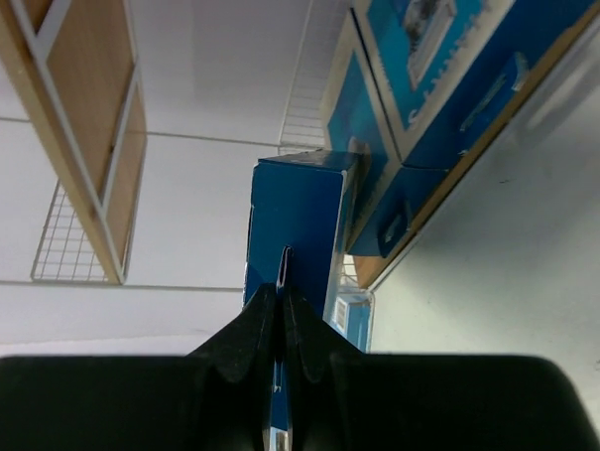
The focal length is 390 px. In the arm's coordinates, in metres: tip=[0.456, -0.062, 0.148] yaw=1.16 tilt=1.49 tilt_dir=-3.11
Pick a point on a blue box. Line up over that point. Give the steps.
Blue box: pixel (394, 189)
Spot straight below the gripper: (580, 294)
Gap right in the image ≈ -0.080 m
Gap up in the image ≈ 0.078 m
Image right, in the arm's axes = (cos(yaw), sin(yaw)) = (cos(1.16), sin(1.16)) = (0.399, 0.917)
Image up, in the arm's axes = (-sin(yaw), cos(yaw)) = (-0.917, 0.399)
Move = gap right × image right + gap up × image up = -0.080 × (0.399, 0.917) + 0.078 × (-0.917, 0.399) = (-0.103, -0.042) m
New position = tip + move = (0.456, -0.062) + (-0.103, -0.042) = (0.353, -0.104) m
Length of the move = √((-0.103)² + (-0.042)²) = 0.111 m
Lined up already (within 0.02 m)? 0.111 ≥ 0.02, so no
